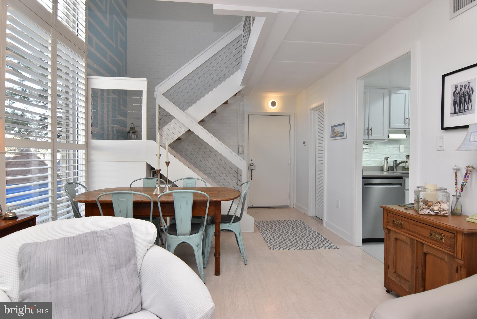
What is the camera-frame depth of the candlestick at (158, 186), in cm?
256.2
